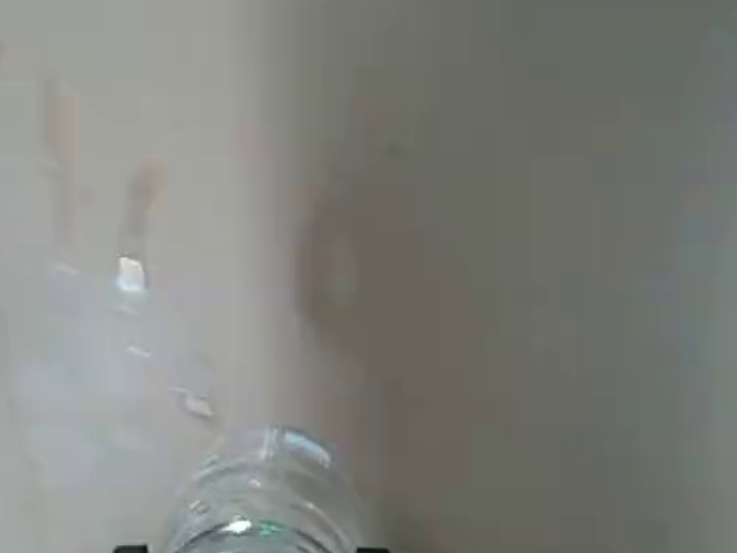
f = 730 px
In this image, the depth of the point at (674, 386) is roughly 0.335 meters.
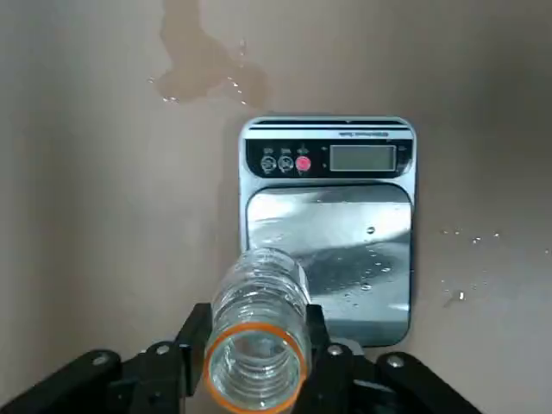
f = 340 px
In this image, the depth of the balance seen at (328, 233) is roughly 0.273 meters.
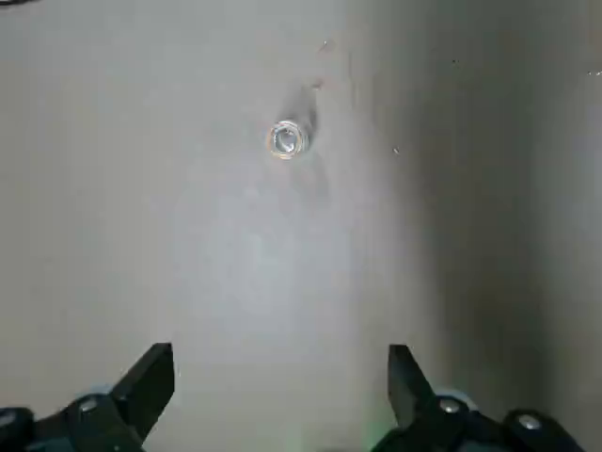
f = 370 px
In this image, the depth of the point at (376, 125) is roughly 0.533 meters.
